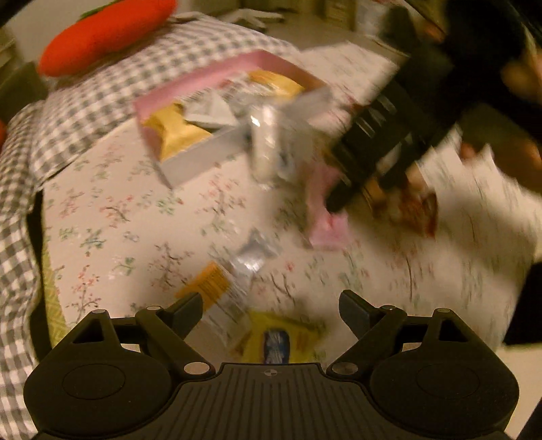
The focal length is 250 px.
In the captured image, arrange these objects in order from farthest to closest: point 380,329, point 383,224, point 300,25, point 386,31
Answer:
1. point 300,25
2. point 386,31
3. point 383,224
4. point 380,329

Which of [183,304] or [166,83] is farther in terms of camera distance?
[166,83]

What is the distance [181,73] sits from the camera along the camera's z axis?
1.227ft

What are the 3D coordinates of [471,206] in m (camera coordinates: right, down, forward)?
(0.264, -0.037, 0.258)

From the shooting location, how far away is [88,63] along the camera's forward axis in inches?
13.02

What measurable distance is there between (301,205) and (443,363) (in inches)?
9.17

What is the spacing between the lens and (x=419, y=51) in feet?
0.245

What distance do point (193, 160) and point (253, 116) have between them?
8.7 cm

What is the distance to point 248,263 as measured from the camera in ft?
0.766

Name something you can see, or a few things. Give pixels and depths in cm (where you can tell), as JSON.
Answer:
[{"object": "orange plush", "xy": [104, 34]}, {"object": "pink packet", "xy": [327, 216]}, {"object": "yellow packet", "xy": [280, 338], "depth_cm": 18.2}, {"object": "orange-and-clear packet", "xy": [220, 288]}]

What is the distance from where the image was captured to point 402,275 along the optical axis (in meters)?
0.230

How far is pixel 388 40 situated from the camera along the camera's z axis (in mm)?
1214

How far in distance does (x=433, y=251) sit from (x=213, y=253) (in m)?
0.236

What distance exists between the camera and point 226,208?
0.911 ft

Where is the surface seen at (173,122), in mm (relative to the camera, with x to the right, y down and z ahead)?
(-126, -144, 286)

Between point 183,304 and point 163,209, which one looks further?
point 163,209

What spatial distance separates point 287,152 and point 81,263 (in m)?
0.285

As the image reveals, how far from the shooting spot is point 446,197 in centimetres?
26.5
